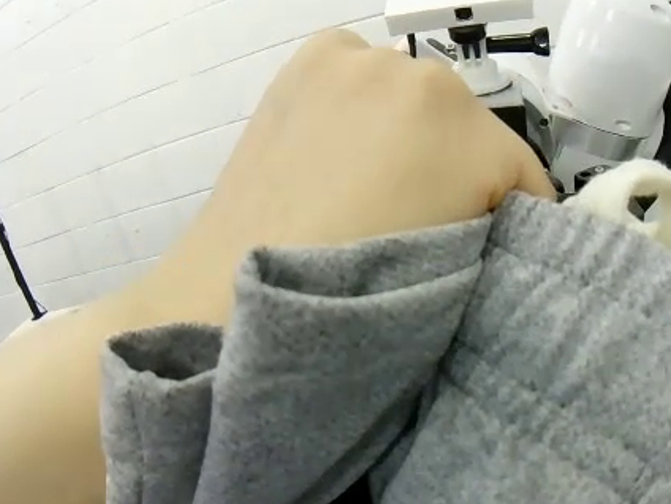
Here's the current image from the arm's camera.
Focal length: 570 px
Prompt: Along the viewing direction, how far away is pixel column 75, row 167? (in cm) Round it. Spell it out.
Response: Two hundred centimetres.

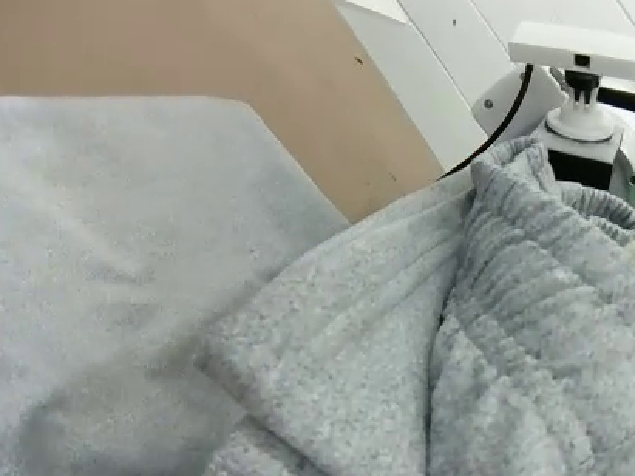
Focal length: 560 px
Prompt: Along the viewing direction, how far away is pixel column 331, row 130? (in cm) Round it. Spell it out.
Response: Fifty-two centimetres.

